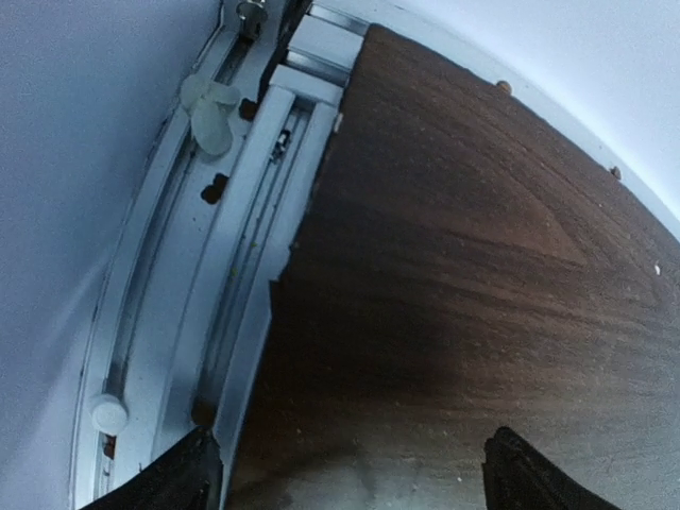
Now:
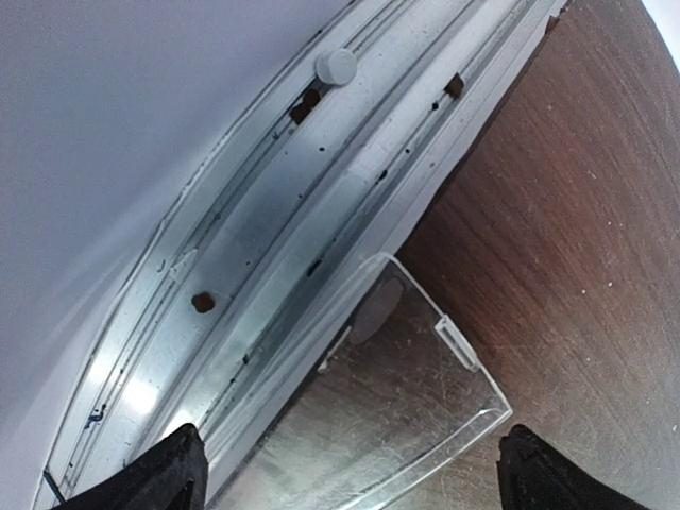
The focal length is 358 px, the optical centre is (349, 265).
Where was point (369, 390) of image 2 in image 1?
out of view
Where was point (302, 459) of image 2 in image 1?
out of view
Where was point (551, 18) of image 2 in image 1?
[273, 283]
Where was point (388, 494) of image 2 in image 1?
out of view
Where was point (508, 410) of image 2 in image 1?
out of view
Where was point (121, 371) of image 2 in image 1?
out of view
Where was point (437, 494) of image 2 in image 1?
out of view
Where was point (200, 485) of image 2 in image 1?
on the gripper
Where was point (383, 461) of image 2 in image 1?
out of view
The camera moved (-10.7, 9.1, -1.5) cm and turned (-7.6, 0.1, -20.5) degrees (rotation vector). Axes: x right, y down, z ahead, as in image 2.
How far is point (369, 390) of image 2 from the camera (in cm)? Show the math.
Same point in image 1: out of view, so can't triangulate
Estimated depth ≈ 11.2 cm
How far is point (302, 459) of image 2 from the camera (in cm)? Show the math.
Same point in image 1: out of view, so can't triangulate
Estimated depth ≈ 11.0 cm
